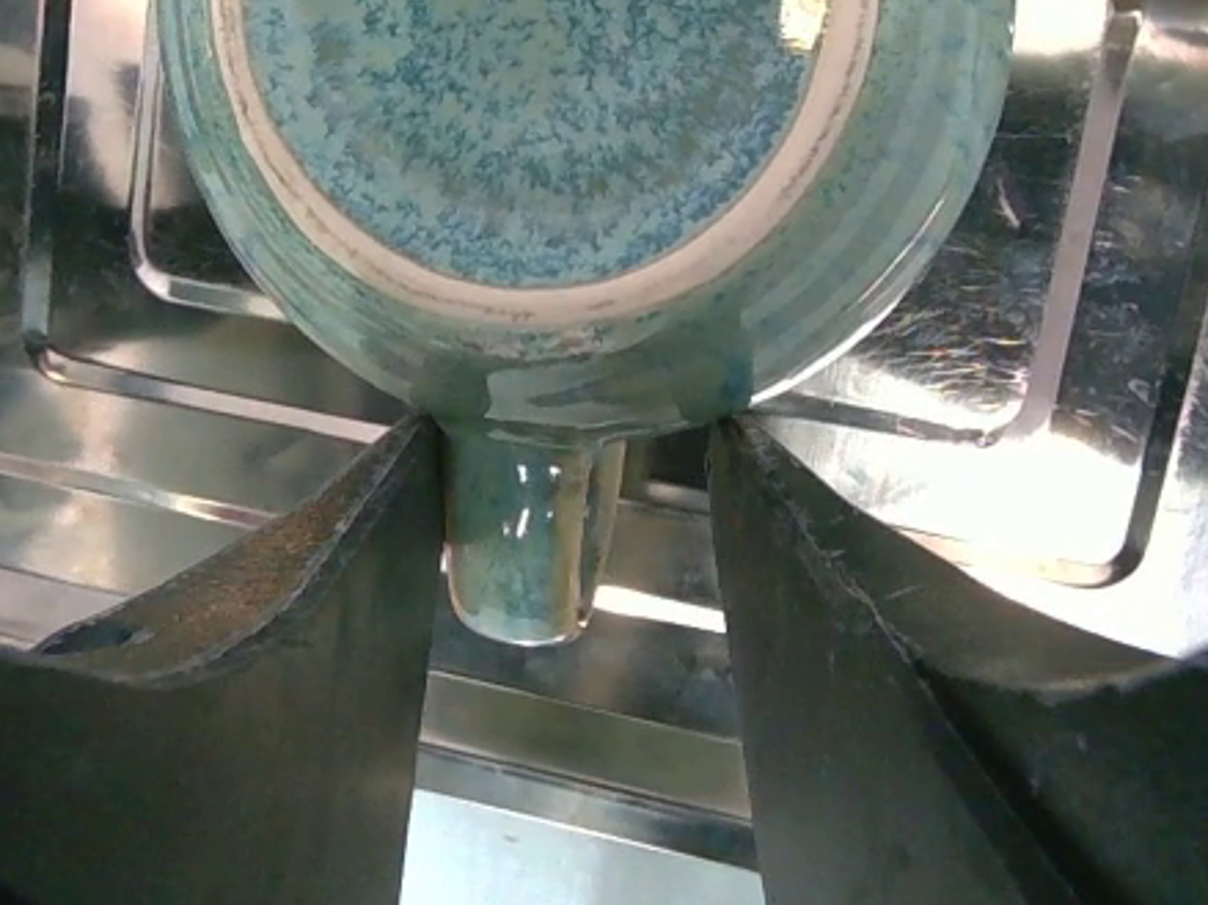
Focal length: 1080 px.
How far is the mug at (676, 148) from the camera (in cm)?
12.2
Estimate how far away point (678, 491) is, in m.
0.204
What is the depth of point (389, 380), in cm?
12.7
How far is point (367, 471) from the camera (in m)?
0.120
